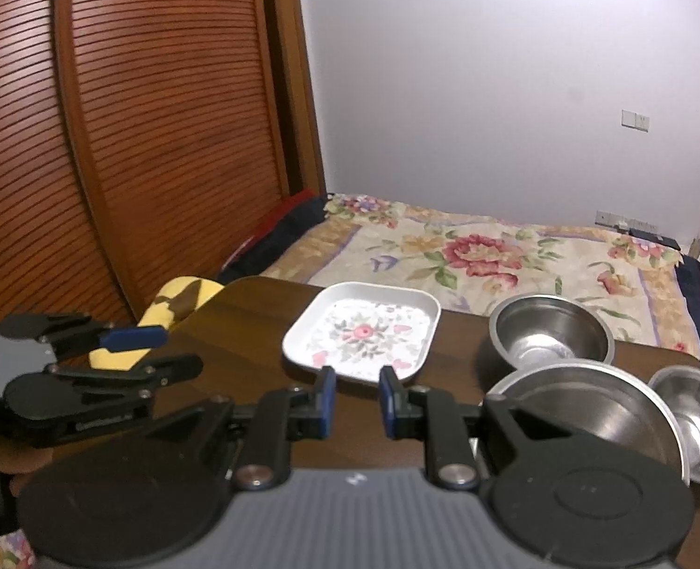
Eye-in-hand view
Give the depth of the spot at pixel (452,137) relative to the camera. 1.736 metres.
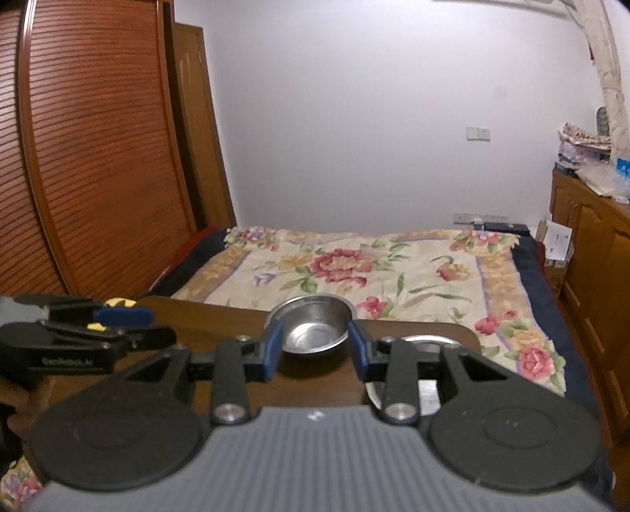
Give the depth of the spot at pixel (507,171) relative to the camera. 1.545 metres.
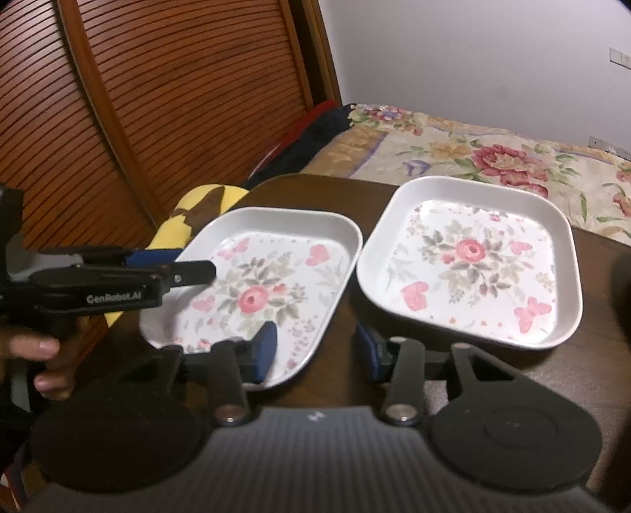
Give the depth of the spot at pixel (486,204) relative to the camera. 0.211 metres.
